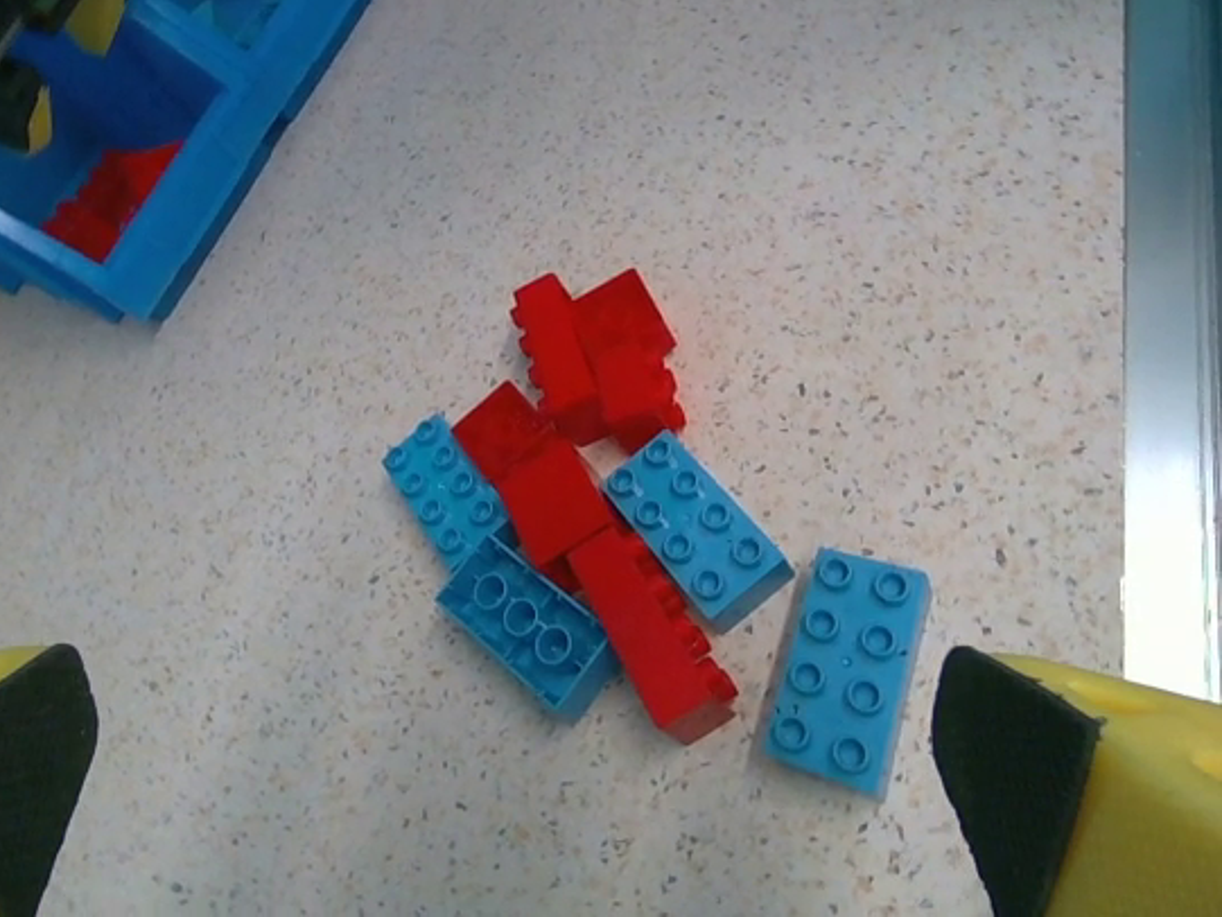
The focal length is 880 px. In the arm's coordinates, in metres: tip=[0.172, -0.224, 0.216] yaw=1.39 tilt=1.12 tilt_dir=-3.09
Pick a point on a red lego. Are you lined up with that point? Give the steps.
Red lego: at (687, 692)
Going straight down, the gripper lands at: (826, 862)
Error right in the image ≈ -0.026 m
Error up in the image ≈ 0.043 m
Image right, in the arm's axes = (cos(yaw), sin(yaw)) = (cos(1.39), sin(1.39)) = (0.180, 0.984)
Image up, in the arm's axes = (-sin(yaw), cos(yaw)) = (-0.984, 0.180)
Move = error right × image right + error up × image up = -0.026 × (0.180, 0.984) + 0.043 × (-0.984, 0.180) = (-0.047, -0.018) m
New position = tip + move = (0.172, -0.224) + (-0.047, -0.018) = (0.125, -0.242) m
Distance to move = √((-0.047)² + (-0.018)²) = 0.050 m
Lined up (within 0.02 m)? 0.050 ≥ 0.02, so no
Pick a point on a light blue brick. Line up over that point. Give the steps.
Light blue brick: at (692, 522)
Going straight down, the gripper lands at: (826, 862)
Error right in the image ≈ -0.021 m
Error up in the image ≈ 0.099 m
Image right, in the arm's axes = (cos(yaw), sin(yaw)) = (cos(1.39), sin(1.39)) = (0.180, 0.984)
Image up, in the arm's axes = (-sin(yaw), cos(yaw)) = (-0.984, 0.180)
Move = error right × image right + error up × image up = -0.021 × (0.180, 0.984) + 0.099 × (-0.984, 0.180) = (-0.101, -0.003) m
New position = tip + move = (0.172, -0.224) + (-0.101, -0.003) = (0.071, -0.227) m
Distance to move = √((-0.101)² + (-0.003)²) = 0.101 m
Lined up before the move (within 0.02 m)? 0.101 ≥ 0.02, so no
